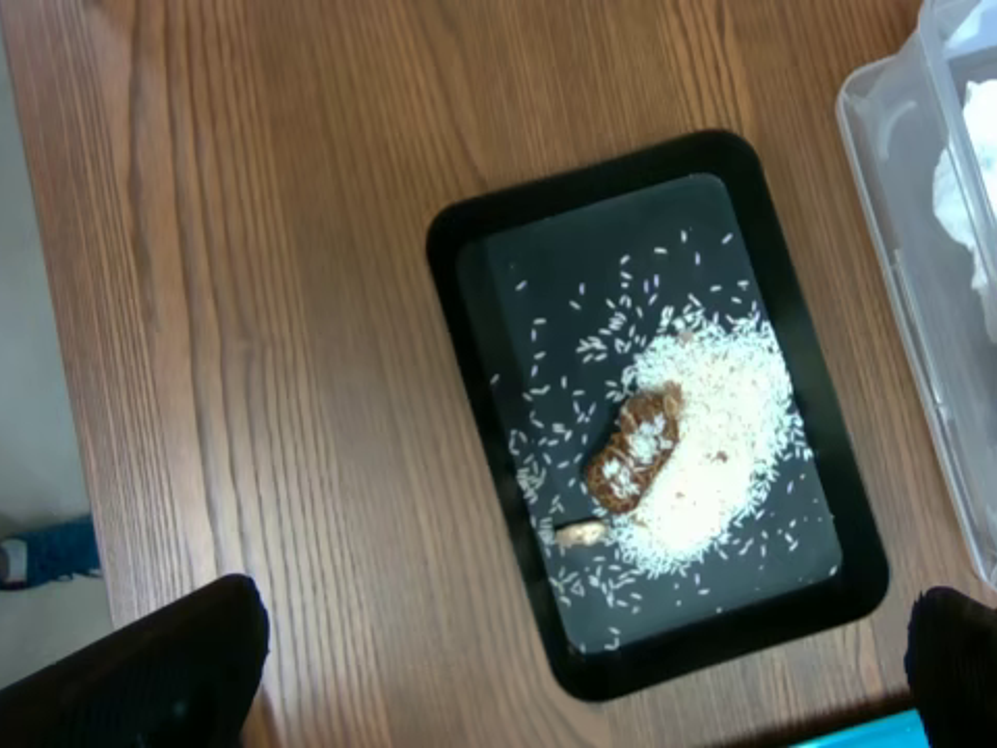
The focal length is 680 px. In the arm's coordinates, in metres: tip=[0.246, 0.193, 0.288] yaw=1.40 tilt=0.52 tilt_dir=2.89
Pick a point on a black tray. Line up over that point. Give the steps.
Black tray: at (792, 580)
Spot straight below the gripper: (563, 465)
Offset right in the picture ≈ 0.134 m
Offset up in the picture ≈ -0.064 m
Picture right, in the arm's axes = (cos(yaw), sin(yaw)) = (cos(1.40), sin(1.40)) = (0.170, 0.985)
Picture up, in the arm's axes = (-sin(yaw), cos(yaw)) = (-0.985, 0.170)
Move = offset right · picture right + offset up · picture up = 0.134 · (0.170, 0.985) + (-0.064) · (-0.985, 0.170) = (0.086, 0.121) m
Goal = tip + move = (0.246, 0.193) + (0.086, 0.121) = (0.332, 0.314) m
Length of the move = √(0.086² + 0.121²) = 0.148 m
Lined up already (within 0.02 m)? 0.148 ≥ 0.02, so no
